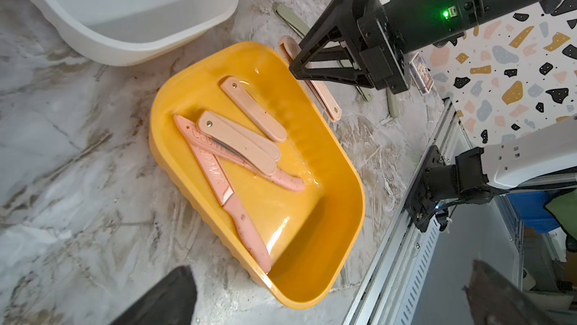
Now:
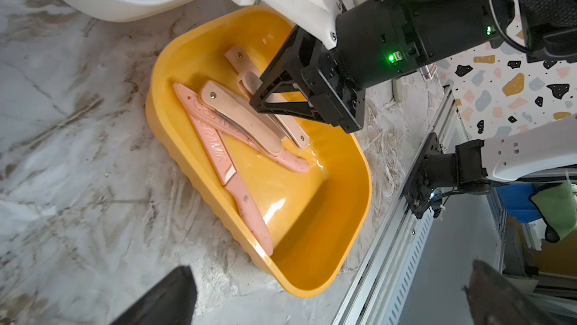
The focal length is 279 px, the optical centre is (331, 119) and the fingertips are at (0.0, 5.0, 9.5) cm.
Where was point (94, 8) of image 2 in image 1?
[104, 56]
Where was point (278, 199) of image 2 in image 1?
[280, 218]
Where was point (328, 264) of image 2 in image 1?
[325, 276]
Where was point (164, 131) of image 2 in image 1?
[163, 159]
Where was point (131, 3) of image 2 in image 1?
[134, 50]
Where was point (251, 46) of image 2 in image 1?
[244, 77]
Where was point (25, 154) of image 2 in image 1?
[46, 185]
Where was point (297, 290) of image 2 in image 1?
[292, 303]
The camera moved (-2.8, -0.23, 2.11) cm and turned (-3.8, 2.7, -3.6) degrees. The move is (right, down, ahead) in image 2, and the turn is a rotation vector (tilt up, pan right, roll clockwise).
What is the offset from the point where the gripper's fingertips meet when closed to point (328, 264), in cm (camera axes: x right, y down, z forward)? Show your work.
Match in image 1: (325, 276)
Lens distortion: small
Without the rotation = (325, 276) rotated by (3.8, -2.7, 3.6) degrees = (303, 252)
Shift in x = 303 - 328 = -25 px
Pixels from centre = 303 - 331 = -28 px
Depth = (focal length * move right - pixels from centre * move ahead) / shift = (279 * (-2.8) - (-28) * 2.11) / (-25) = (-781.2 - (-59.08)) / (-25) = -722.12 / (-25) = 28.9 cm
Right of the camera ~ -0.3 cm
Down from the camera ~ 14.0 cm
Offset = (right, down, depth) - fingertips = (-0.3, 14.0, 28.9) - (0.0, 5.0, 9.5) = (-0.3, 9.0, 19.4) cm
Between the fingers? no
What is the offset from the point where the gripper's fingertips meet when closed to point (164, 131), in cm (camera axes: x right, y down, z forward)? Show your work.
Match in image 1: (163, 159)
Lens distortion: small
Without the rotation = (163, 159) rotated by (3.8, -2.7, 3.6) degrees = (144, 130)
Shift in x = 144 - 164 = -20 px
Pixels from centre = 144 - 331 = -187 px
Depth = (focal length * move right - pixels from centre * move ahead) / shift = (279 * (-2.8) - (-187) * 2.11) / (-20) = (-781.2 - (-394.57)) / (-20) = -386.63 / (-20) = 19.3 cm
Right of the camera = (x - centre x) * depth / focal length = (164 - 331) * 19.3 / 279 = -11.6 cm
Down from the camera = (y - centre y) * depth / focal length = (131 - 119) * 19.3 / 279 = 0.8 cm
Offset = (right, down, depth) - fingertips = (-11.6, 0.8, 19.3) - (0.0, 5.0, 9.5) = (-11.6, -4.2, 9.8) cm
Between the fingers? no
